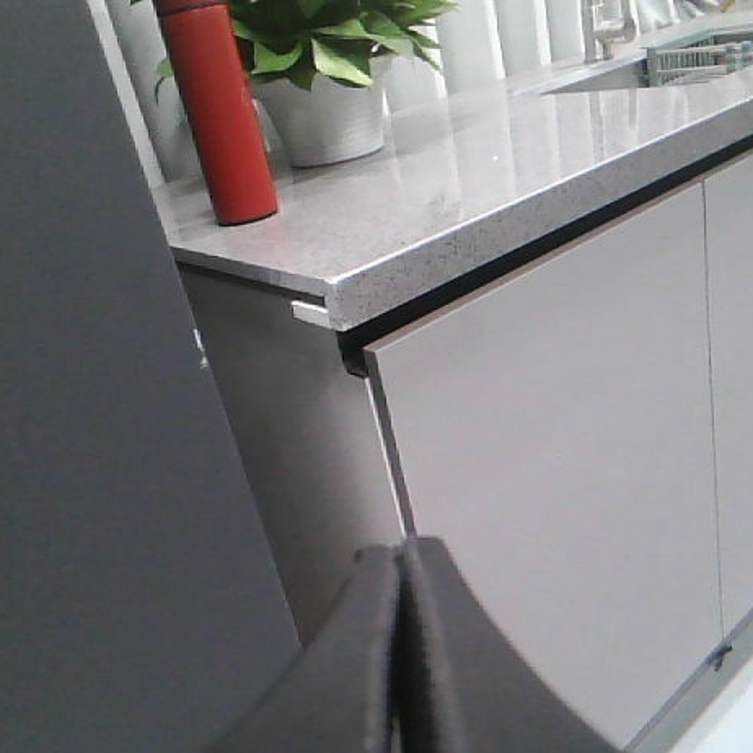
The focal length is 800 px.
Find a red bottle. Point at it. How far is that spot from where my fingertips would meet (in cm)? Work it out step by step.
Where the fingertips would meet: at (407, 590), depth ≈ 11.7 cm
Red bottle: at (220, 106), depth ≈ 80.1 cm
Forward = object depth - fingertip depth = 80.1 - 11.7 = 68.4 cm
Right of the fingertips ≈ -18.2 cm
Down from the fingertips ≈ -29.9 cm
Total distance = sqrt(forward^2 + right^2 + down^2) = sqrt(68.4^2 + (-18.2)^2 + (-29.9)^2) = 76.8 cm
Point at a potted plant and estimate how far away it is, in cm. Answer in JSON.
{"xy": [320, 72], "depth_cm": 100.1}
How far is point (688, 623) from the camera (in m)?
1.160
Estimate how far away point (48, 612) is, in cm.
45.9
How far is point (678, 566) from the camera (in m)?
1.098
